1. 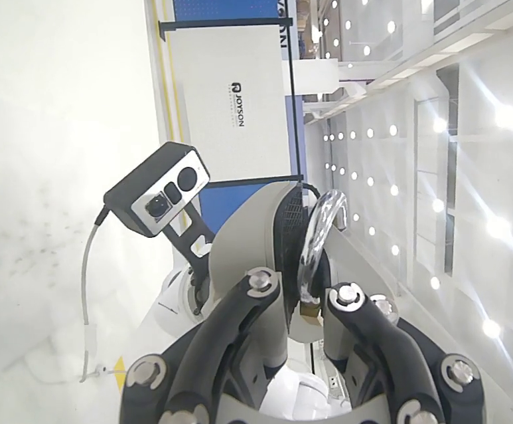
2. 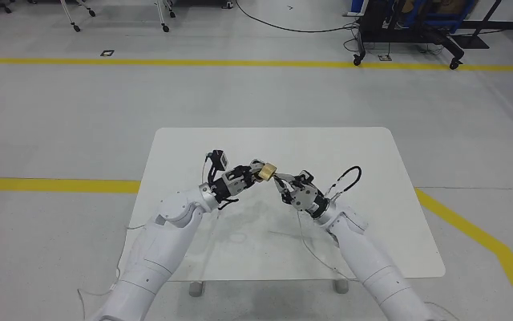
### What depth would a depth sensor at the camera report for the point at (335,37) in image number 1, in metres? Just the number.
6.33

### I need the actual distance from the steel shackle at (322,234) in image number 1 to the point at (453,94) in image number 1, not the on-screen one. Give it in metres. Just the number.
5.43

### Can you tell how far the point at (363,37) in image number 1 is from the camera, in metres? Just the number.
5.78

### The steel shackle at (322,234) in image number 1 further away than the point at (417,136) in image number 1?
Nope

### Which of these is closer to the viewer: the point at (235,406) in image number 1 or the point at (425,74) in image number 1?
point at (235,406) in image number 1

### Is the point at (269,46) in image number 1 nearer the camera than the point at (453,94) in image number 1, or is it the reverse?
point at (269,46) in image number 1

